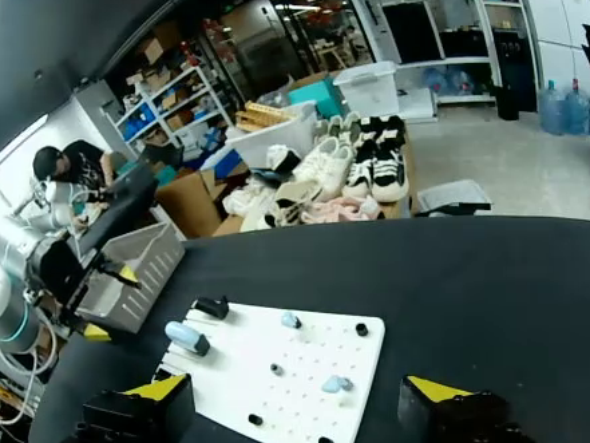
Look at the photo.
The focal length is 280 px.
Operator: Give the 3D distance separating pixel x=102, y=328 and pixel x=210, y=253.
Robot: roughly 33.6 centimetres
Operator: Which of pixel x=321, y=193 or the board at x=265, y=402 is the shorter distance from the camera?
Robot: the board at x=265, y=402
Operator: What's the camera's distance to pixel x=210, y=89?
Robot: roughly 316.8 centimetres
Operator: What depth does the camera see pixel x=102, y=328 at?
Robot: roughly 51.5 centimetres
Operator: So which is further, pixel x=161, y=299 or pixel x=167, y=192?
Robot: pixel x=167, y=192
Operator: I want to know how far pixel x=210, y=253 is from the camera.
Robot: roughly 53.9 centimetres
Operator: Where along the depth axis is pixel x=155, y=83, counting from the camera?
Robot: roughly 337.1 centimetres
